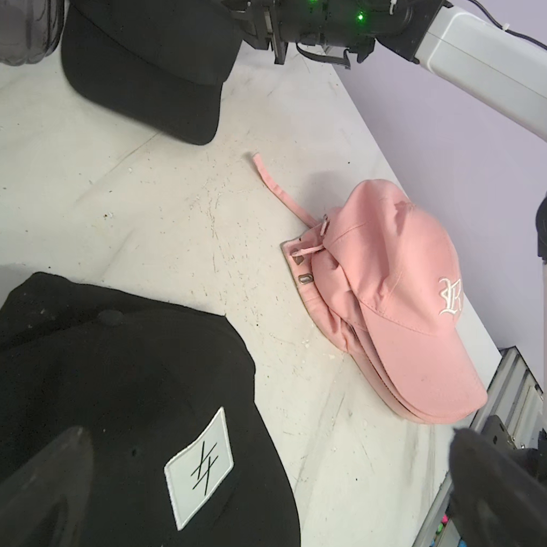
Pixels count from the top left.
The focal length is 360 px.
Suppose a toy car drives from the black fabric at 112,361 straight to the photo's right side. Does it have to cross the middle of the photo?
yes
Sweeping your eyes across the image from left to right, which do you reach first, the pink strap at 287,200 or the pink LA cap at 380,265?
the pink strap
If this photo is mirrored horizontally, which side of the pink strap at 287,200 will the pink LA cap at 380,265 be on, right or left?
left
